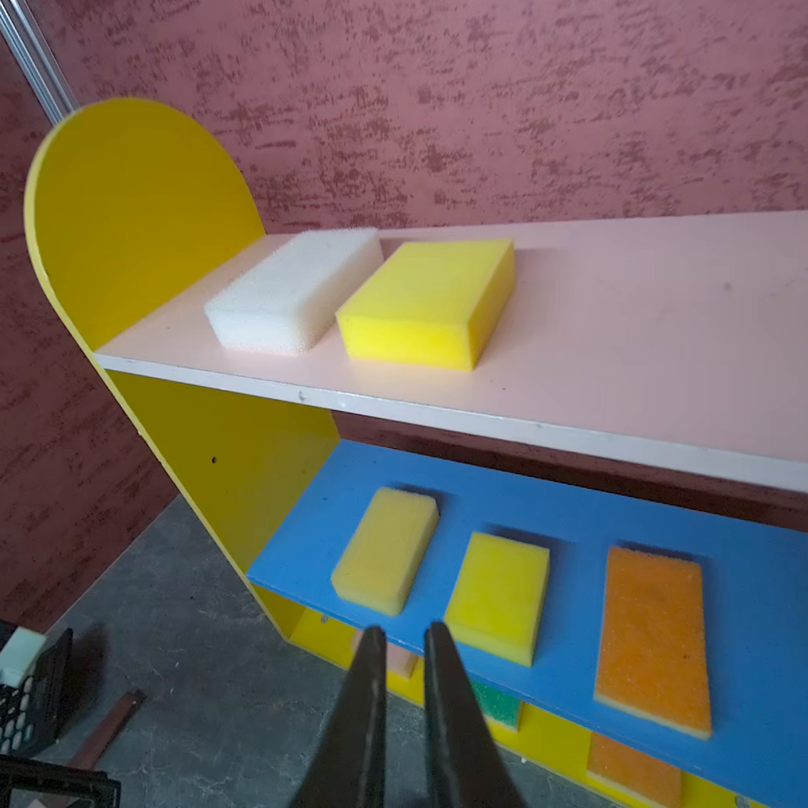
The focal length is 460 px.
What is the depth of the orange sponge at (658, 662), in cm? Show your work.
Physical size ≈ 11.5 cm
Edges: (652, 720), (669, 558)
Size in pixels = √((669 − 652)² + (720 − 558)²) = 163 px
Depth = focal length × physical size / size in pixels = 460 × 11.5 / 163 = 32.5 cm
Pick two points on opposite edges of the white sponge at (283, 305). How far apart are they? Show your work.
Physical size ≈ 12.1 cm
Edges: (228, 347), (377, 235)
Size in pixels = √((377 − 228)² + (347 − 235)²) = 186 px
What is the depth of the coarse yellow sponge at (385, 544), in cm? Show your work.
Physical size ≈ 11.4 cm
Edges: (362, 605), (406, 491)
Size in pixels = √((406 − 362)² + (605 − 491)²) = 122 px
Depth = focal length × physical size / size in pixels = 460 × 11.4 / 122 = 43.0 cm
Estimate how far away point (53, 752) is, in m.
0.531
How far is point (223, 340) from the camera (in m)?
0.283
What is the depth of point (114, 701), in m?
0.560
